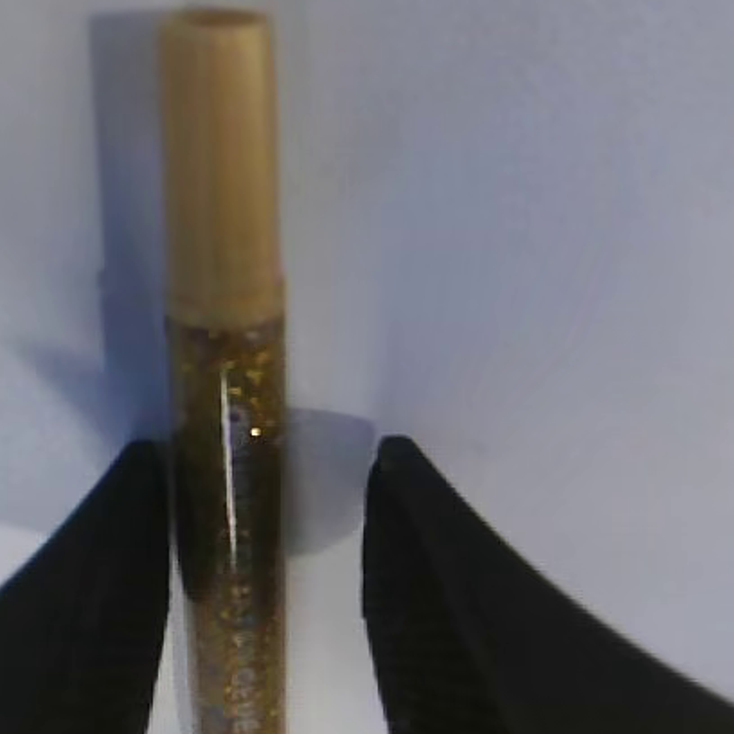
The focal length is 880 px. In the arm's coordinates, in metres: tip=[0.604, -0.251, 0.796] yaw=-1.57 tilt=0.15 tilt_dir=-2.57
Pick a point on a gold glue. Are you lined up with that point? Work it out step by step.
Gold glue: pixel (220, 333)
Where the gripper would land: (262, 466)
Error right in the image ≈ -0.005 m
Error up in the image ≈ 0.026 m
Image right, in the arm's axes = (cos(yaw), sin(yaw)) = (cos(-1.57), sin(-1.57)) = (0.001, -1.000)
Image up, in the arm's axes = (-sin(yaw), cos(yaw)) = (1.000, 0.001)
Move = error right * image right + error up * image up = -0.005 * (0.001, -1.000) + 0.026 * (1.000, 0.001) = (0.026, 0.005) m
Goal = tip + move = (0.604, -0.251) + (0.026, 0.005) = (0.630, -0.246) m
Length of the move = sqrt(0.026^2 + 0.005^2) = 0.026 m
Lined up (within 0.02 m)? 0.026 >= 0.02, so no
